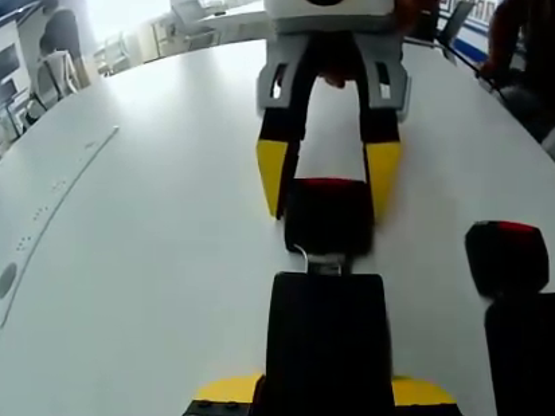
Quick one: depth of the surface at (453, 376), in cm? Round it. 10 cm
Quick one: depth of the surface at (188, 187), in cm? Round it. 23 cm
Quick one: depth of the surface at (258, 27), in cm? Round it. 199 cm
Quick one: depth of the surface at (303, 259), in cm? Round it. 17 cm
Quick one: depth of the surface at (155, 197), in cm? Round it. 23 cm
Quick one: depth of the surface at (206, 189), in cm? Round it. 22 cm
